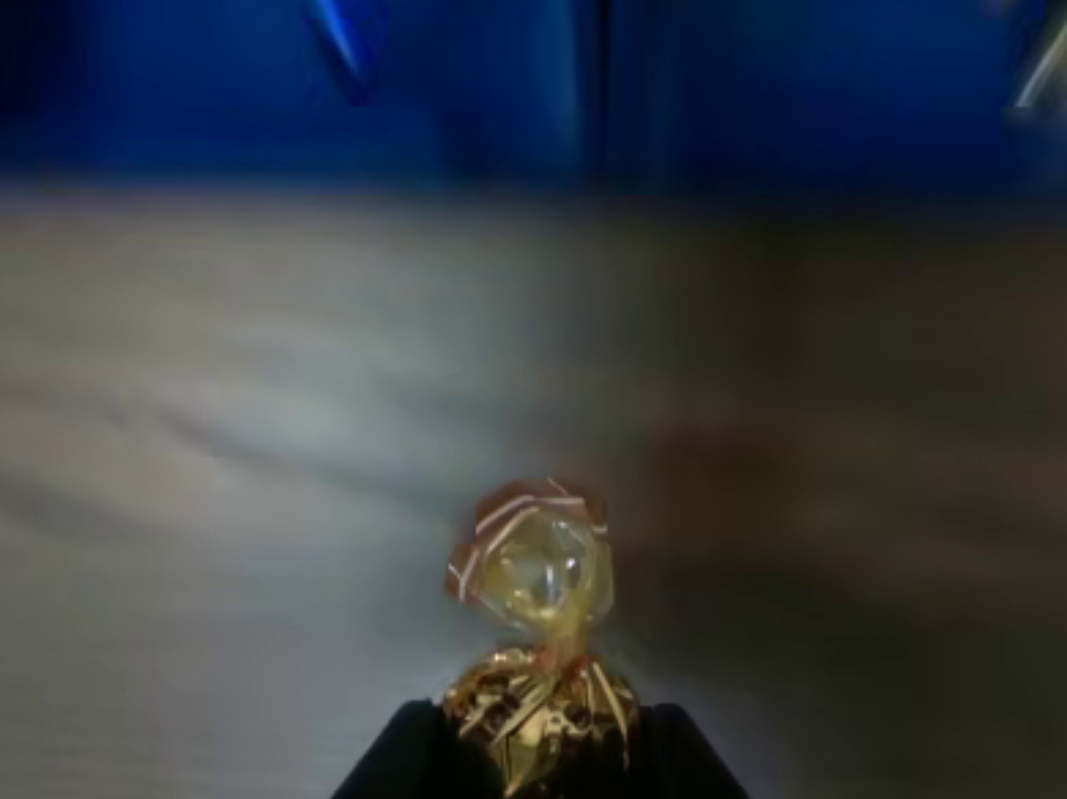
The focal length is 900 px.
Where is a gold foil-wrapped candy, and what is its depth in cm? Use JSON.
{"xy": [537, 707], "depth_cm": 8.9}
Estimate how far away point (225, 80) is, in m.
0.156
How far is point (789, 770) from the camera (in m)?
0.160
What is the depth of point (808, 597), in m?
0.158
